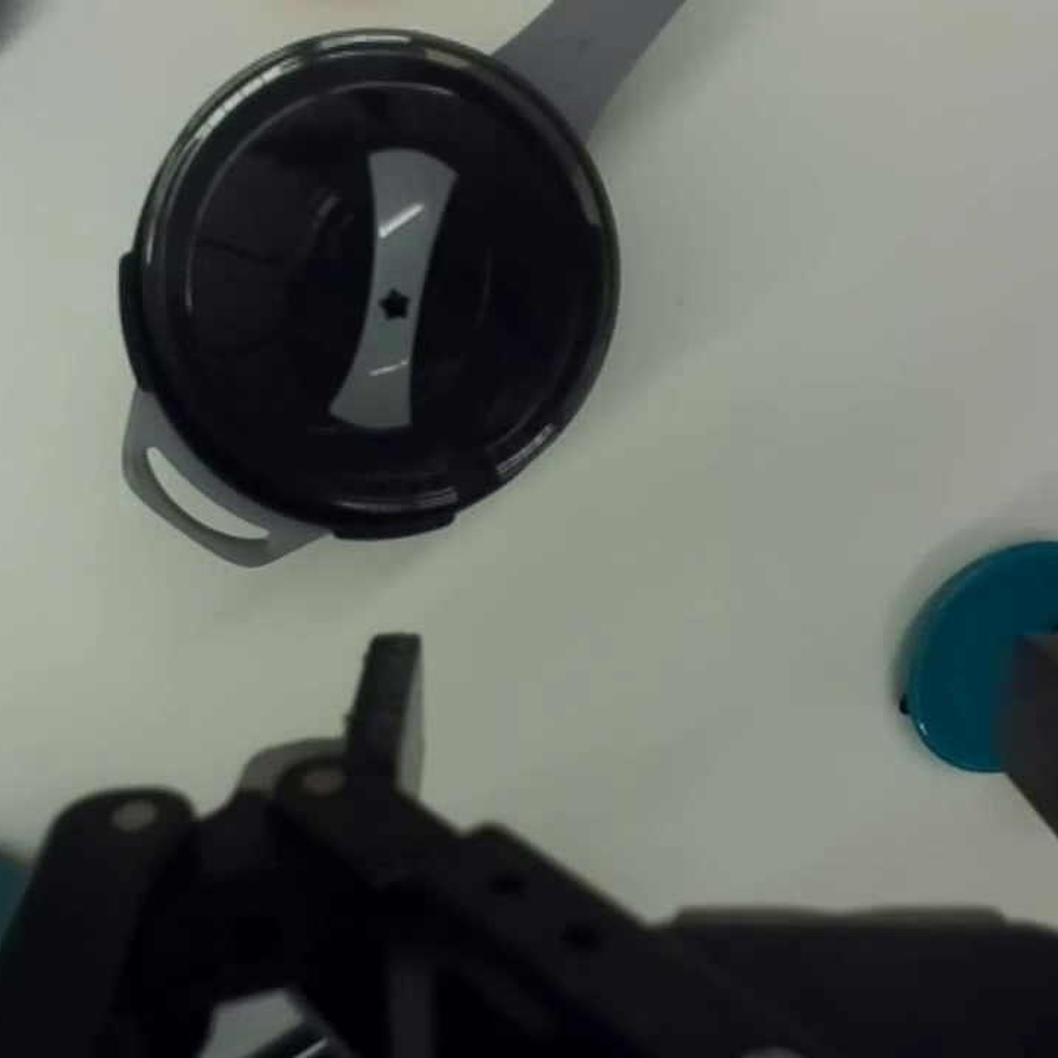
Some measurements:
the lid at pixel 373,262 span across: 11.1 centimeters
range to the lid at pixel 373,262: 24.1 centimeters
